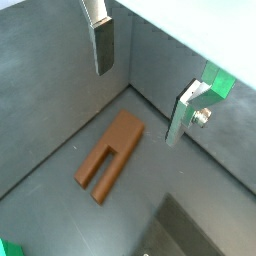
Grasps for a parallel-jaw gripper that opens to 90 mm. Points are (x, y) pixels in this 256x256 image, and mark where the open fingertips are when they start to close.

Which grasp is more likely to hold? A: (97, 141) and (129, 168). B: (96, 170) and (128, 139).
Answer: A

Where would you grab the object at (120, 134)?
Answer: [[90, 148], [126, 175]]

